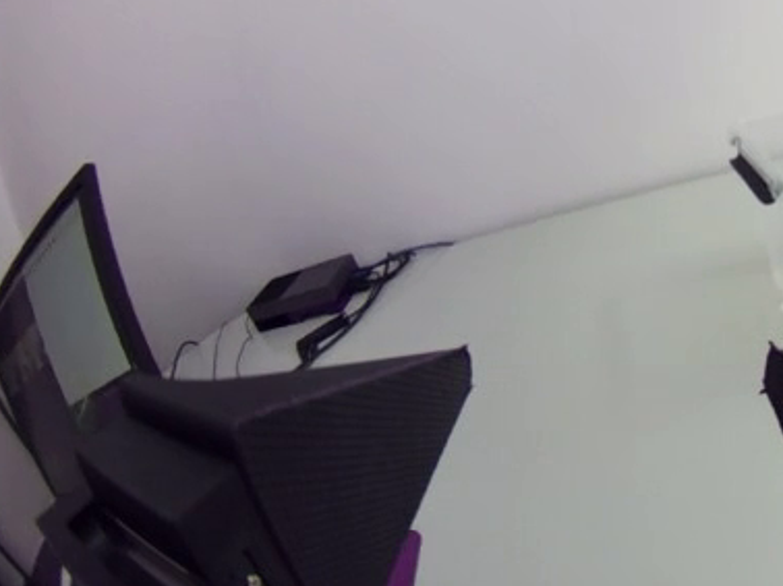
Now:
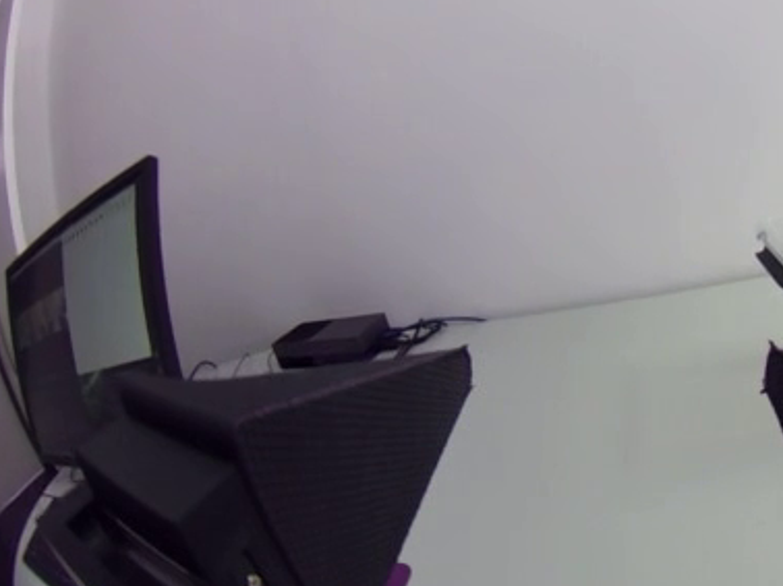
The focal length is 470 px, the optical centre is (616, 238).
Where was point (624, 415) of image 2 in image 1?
[605, 335]
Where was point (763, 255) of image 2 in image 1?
[738, 163]
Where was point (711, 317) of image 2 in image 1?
[683, 219]
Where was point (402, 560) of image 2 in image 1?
[413, 529]
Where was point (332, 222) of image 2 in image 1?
[284, 171]
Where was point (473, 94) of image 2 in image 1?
[411, 13]
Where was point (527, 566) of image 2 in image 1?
[530, 513]
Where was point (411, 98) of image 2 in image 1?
[346, 28]
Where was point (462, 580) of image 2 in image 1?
[471, 537]
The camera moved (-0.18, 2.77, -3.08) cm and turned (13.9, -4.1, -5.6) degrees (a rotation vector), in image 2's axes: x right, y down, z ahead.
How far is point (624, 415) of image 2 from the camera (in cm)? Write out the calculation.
Same point in image 1: (605, 335)
Lens distortion: too large to triangulate
Estimated depth ≈ 49.2 cm
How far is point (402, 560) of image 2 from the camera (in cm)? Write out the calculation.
Same point in image 1: (413, 529)
Lens distortion: too large to triangulate
Estimated depth ≈ 30.7 cm
